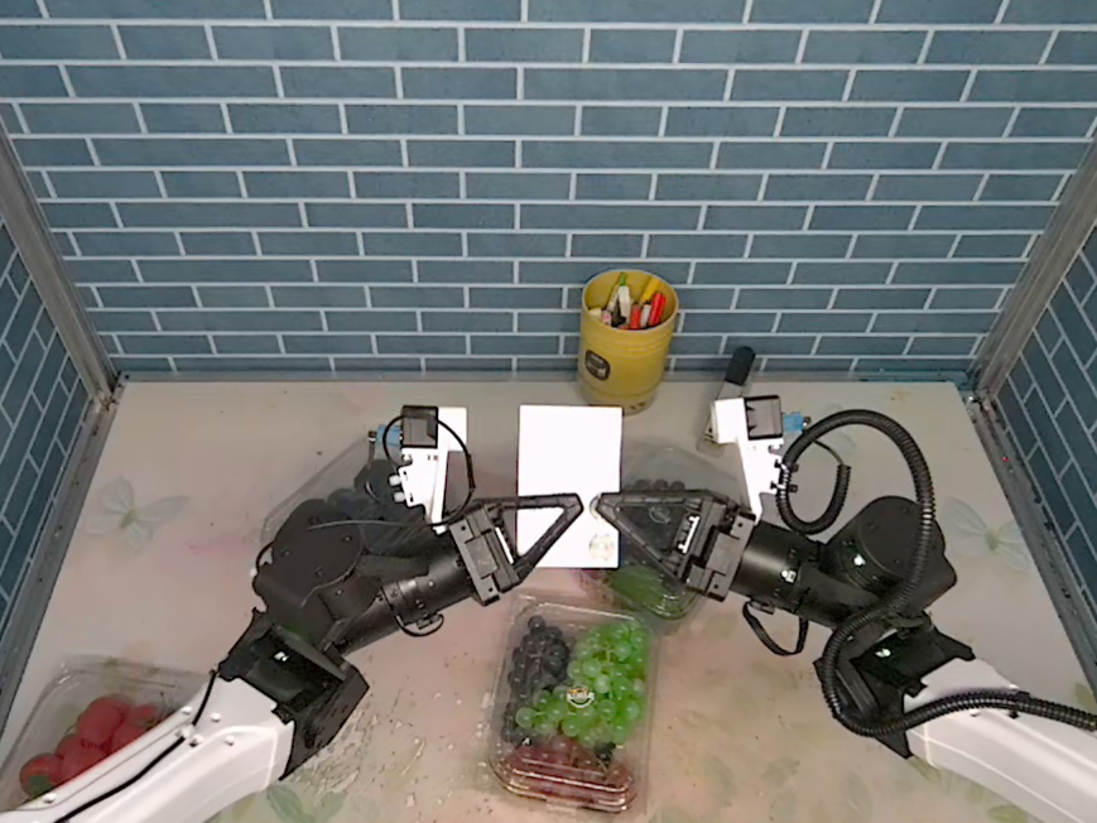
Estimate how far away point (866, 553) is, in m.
0.58
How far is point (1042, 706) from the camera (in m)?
0.54
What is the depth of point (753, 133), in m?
1.01
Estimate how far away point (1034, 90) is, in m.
0.97
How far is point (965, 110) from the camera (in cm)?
98.6
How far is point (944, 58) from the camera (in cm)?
93.9
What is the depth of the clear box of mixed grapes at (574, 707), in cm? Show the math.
Physical span ~ 20.3 cm
Edge pixels: (570, 809), (579, 605)
Span in pixels = sqrt((579 - 570)**2 + (809 - 605)**2) = 204 px
Focal length ~ 930 px
Distance = focal length * physical span / span in pixels = 930 * 20.3 / 204 = 92.5 cm
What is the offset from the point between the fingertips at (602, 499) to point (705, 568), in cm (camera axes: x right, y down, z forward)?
6.5, 4.5, -5.1
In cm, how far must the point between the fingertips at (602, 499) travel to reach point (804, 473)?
14.8
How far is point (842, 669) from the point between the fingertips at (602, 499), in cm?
20.1
